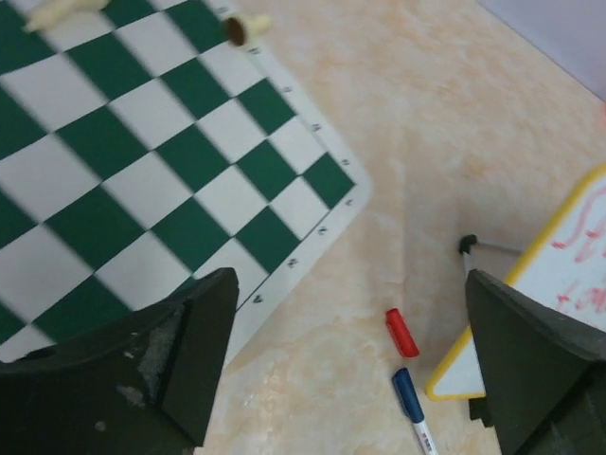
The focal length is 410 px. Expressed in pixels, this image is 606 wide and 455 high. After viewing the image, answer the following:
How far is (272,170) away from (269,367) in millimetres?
139

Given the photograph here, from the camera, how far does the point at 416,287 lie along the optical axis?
13.80 inches

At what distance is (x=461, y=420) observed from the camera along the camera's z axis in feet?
1.120

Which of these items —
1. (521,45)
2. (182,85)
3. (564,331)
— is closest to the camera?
(564,331)

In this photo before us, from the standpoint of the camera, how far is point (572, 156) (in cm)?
54.9

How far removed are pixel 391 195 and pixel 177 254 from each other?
7.51 inches

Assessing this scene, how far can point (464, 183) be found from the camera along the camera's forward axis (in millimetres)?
415

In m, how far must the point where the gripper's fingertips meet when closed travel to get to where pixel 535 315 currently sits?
0.067

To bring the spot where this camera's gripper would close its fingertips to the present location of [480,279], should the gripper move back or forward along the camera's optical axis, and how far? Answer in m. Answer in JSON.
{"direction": "back", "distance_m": 0.022}

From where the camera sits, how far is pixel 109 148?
259 millimetres

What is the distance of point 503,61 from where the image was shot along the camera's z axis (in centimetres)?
51.2

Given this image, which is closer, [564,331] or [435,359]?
[564,331]

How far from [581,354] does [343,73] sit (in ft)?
1.120

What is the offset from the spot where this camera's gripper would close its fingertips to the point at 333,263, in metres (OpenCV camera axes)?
(0.008, 0.009, 0.168)

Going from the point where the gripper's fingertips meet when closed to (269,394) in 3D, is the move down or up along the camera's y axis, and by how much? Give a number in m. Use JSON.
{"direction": "down", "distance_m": 0.090}

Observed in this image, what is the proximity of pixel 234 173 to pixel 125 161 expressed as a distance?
68mm

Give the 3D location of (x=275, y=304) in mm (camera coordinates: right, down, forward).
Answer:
(-18, 53, 285)

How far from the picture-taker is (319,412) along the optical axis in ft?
0.930

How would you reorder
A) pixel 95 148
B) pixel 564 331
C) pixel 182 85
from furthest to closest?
pixel 182 85, pixel 95 148, pixel 564 331

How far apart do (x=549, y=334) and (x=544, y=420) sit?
17 mm

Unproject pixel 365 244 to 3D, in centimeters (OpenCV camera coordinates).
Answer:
(5.2, 1.4, 33.5)

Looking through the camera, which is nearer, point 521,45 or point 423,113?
point 423,113

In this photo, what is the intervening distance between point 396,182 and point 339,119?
76mm

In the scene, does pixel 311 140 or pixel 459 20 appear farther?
pixel 459 20

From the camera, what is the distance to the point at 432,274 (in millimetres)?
363

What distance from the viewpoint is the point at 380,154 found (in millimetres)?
366

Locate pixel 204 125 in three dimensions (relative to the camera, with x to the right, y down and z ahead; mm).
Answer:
(-67, -71, 292)
